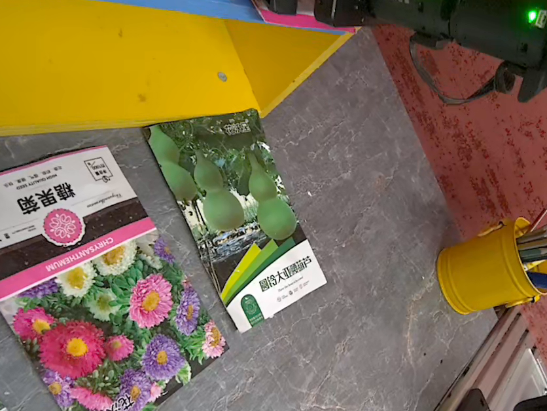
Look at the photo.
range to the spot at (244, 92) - 456 mm
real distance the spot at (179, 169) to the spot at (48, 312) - 144 mm
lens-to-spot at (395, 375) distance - 453 mm
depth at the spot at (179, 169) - 392 mm
